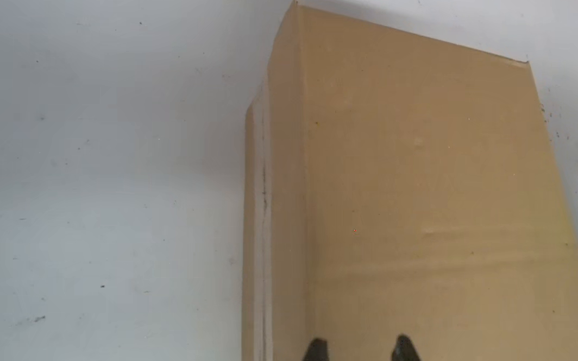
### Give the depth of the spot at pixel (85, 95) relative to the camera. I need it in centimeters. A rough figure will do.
Looks like 27 centimeters.

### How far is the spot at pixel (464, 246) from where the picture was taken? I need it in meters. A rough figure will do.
It's about 0.15 meters away.

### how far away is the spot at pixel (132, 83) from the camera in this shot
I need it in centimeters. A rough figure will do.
28 centimeters or so.

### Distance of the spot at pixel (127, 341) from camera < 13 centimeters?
no

